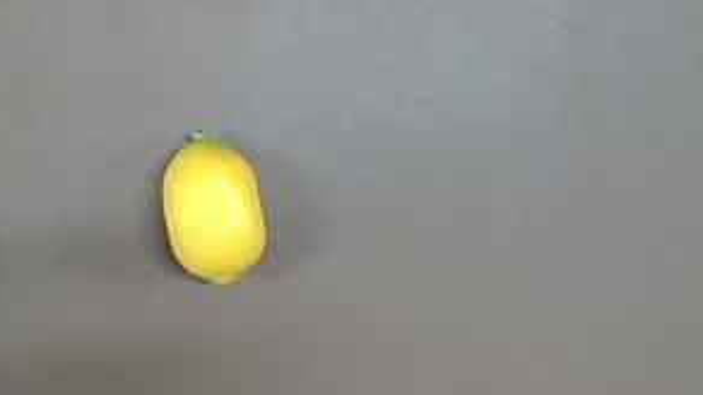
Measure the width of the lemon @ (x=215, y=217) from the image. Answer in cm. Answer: 5.6 cm
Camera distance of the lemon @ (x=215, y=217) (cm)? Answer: 53.7 cm
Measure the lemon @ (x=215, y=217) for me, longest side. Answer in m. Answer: 0.092 m
